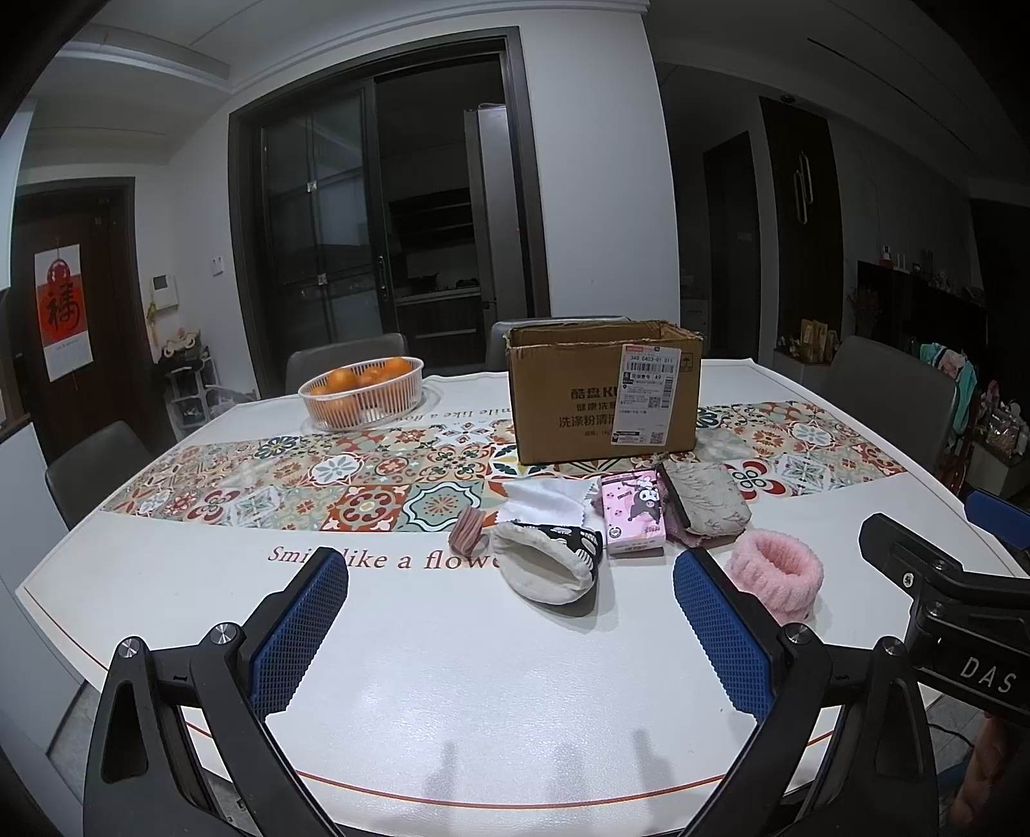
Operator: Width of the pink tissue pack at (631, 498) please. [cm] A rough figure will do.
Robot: ~5 cm
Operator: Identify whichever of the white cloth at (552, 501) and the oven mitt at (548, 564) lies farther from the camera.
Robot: The white cloth
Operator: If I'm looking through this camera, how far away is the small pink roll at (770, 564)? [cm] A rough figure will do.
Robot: ~22 cm
